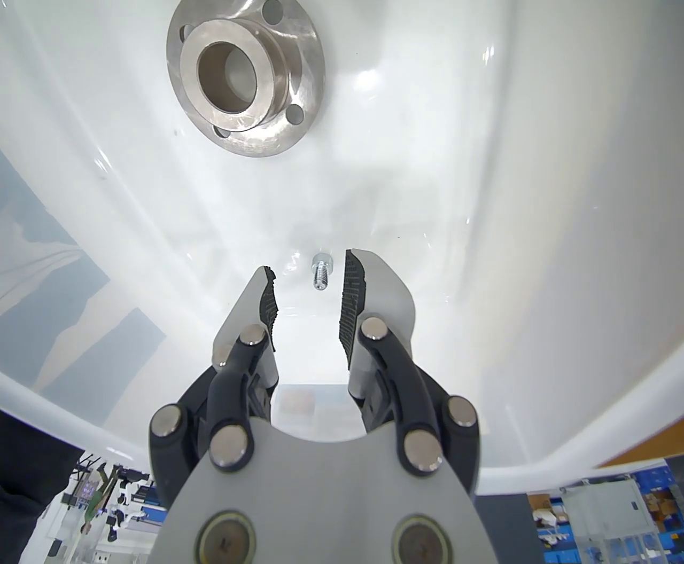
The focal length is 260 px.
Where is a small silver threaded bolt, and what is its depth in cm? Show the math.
Location: (320, 272)
Edges: (322, 252), (322, 290)
Span in the image = 290 - 252 = 38 px
Real span ≈ 2.2 cm
Distance from the camera = focal length * real span / span in the image = 260 * 2.2 / 38 = 15.1 cm
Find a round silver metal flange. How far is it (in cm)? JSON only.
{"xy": [245, 75], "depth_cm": 8.7}
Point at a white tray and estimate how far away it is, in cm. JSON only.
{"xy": [534, 213], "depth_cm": 12.2}
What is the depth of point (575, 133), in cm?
9.7
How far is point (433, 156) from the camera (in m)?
0.11
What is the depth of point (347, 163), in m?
0.12
